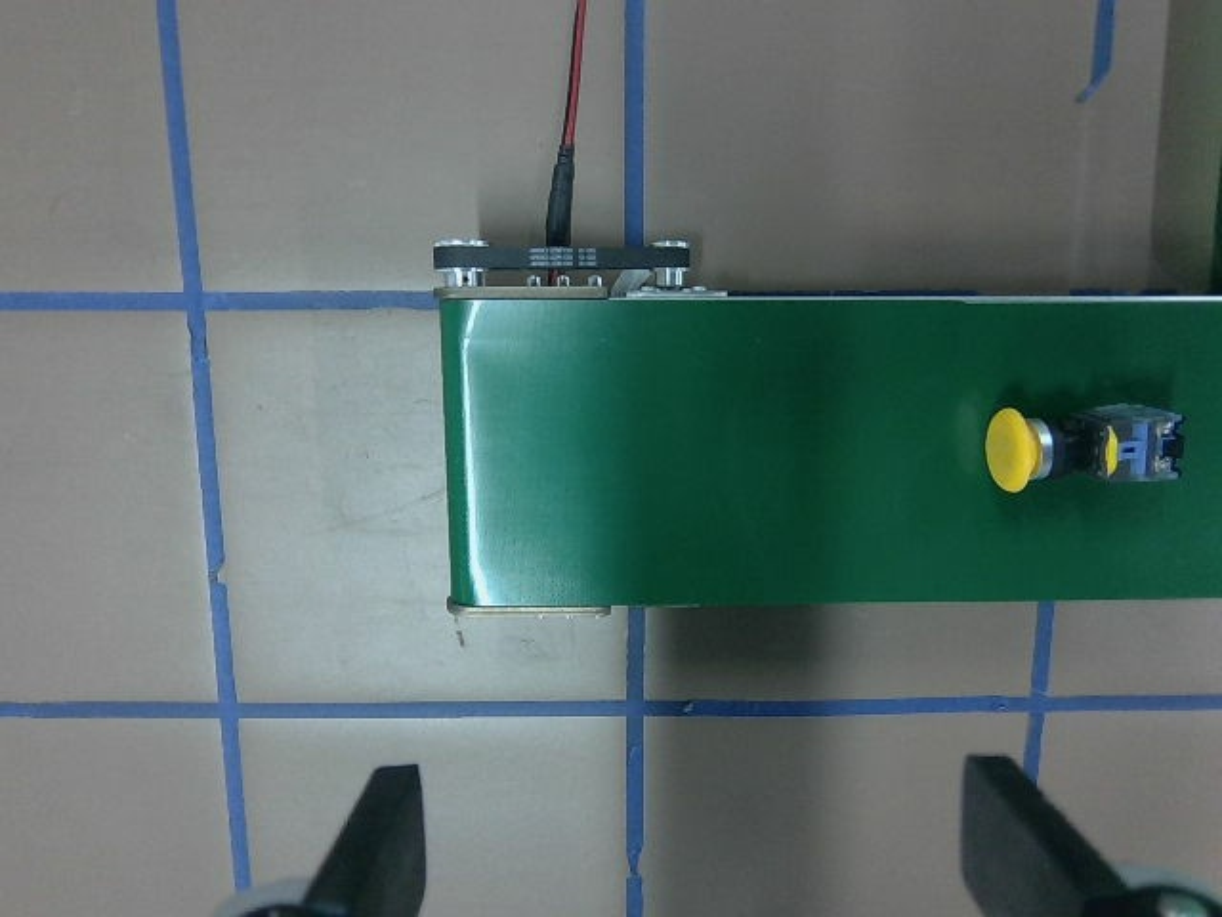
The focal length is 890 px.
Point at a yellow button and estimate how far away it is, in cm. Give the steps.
Pixel: (1012, 444)
Edges: (1012, 409), (1012, 491)
Apparent size = 491 - 409 = 82 px
True size: about 3.8 cm
Depth = focal length * true size / apparent size = 890 * 3.8 / 82 = 41.2 cm
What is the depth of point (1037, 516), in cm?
43.4
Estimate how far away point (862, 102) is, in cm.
46.7
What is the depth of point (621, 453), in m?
0.425
